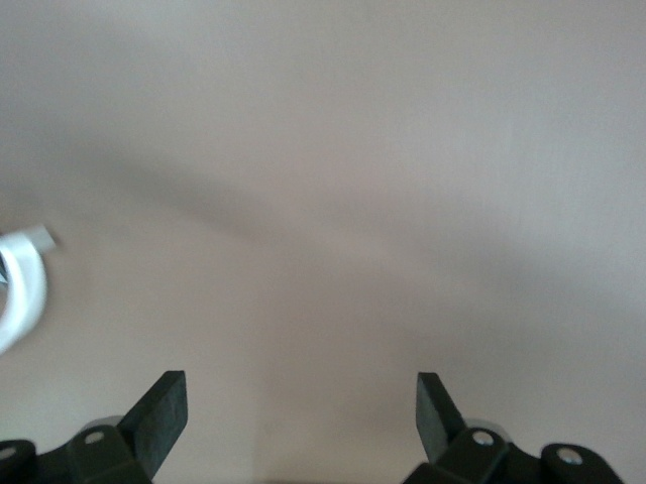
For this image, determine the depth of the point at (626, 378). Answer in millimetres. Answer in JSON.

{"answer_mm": 393}

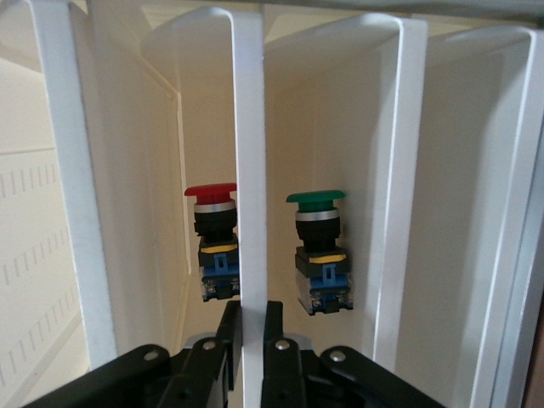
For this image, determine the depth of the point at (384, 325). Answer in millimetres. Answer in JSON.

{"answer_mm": 163}

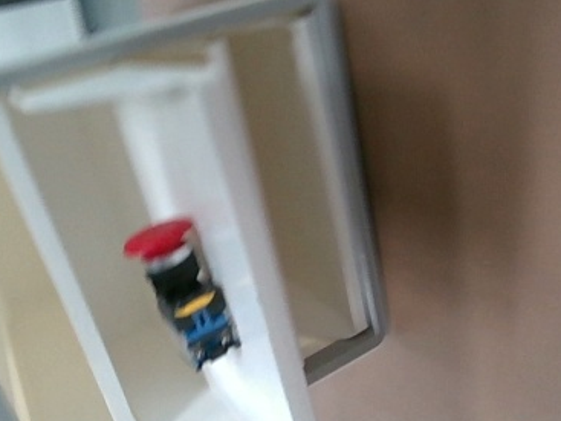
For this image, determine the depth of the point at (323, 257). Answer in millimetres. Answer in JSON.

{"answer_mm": 498}

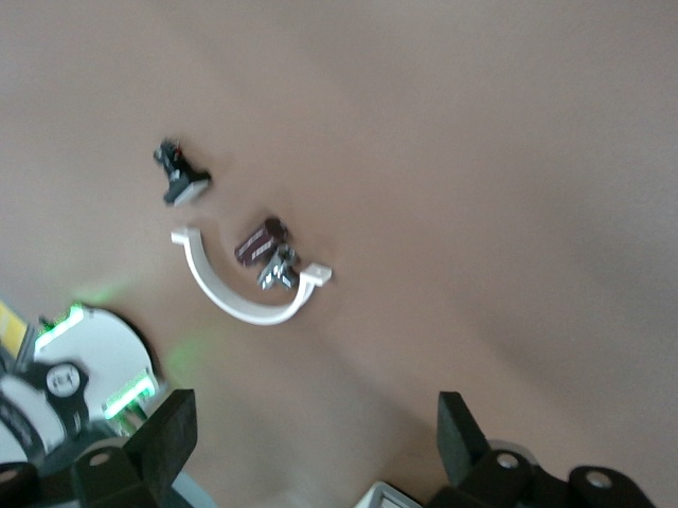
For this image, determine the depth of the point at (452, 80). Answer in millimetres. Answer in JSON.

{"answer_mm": 312}

